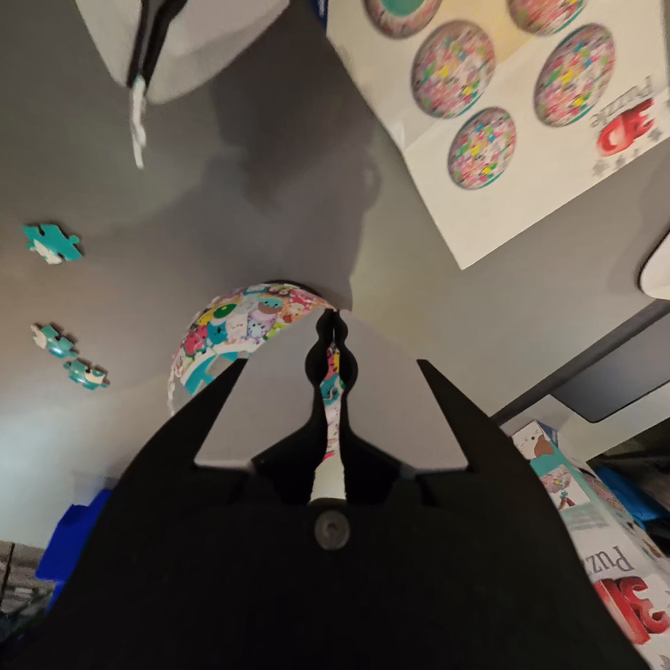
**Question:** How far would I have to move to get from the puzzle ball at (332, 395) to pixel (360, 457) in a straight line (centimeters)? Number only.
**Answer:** 8.5

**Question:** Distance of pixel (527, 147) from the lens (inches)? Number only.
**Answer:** 7.4

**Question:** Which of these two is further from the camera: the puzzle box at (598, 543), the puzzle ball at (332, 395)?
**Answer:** puzzle box

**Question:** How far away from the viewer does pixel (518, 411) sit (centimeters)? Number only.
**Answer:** 32.7

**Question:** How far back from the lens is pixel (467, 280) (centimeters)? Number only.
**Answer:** 24.0

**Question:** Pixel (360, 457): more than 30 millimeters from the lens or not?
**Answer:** yep

